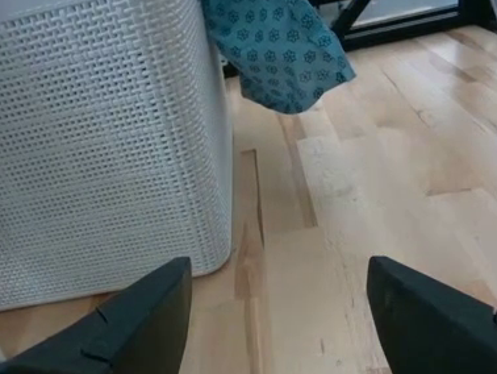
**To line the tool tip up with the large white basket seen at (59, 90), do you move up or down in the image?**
Up

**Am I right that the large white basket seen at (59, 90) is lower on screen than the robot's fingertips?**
No

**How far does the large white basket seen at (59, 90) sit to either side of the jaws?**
0.115 meters to the left

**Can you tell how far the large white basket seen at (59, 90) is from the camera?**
0.241 meters

